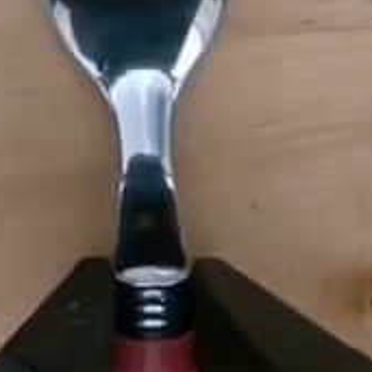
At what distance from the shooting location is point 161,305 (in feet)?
0.31

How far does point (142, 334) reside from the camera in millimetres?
96

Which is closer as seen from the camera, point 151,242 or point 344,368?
point 344,368

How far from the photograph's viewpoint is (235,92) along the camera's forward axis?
0.10m

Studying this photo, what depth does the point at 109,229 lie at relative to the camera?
0.352 feet

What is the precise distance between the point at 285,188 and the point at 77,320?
0.04 meters

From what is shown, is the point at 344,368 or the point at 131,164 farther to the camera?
the point at 131,164

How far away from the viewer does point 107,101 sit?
0.315 feet

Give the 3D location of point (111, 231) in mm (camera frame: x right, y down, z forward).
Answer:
(-12, 7, 107)

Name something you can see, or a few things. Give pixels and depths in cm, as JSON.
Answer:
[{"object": "pink-handled fork", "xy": [138, 14], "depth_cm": 9.4}]

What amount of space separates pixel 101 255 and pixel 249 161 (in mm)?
26

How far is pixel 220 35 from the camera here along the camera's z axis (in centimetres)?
10.0

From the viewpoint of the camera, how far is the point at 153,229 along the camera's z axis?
97 mm

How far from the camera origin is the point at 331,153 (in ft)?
0.35

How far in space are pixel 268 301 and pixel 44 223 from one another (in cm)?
3.6

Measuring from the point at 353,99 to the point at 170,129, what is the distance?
1.08 inches

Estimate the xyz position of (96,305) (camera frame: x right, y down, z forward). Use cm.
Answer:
(-1.1, 1.4, 8.5)
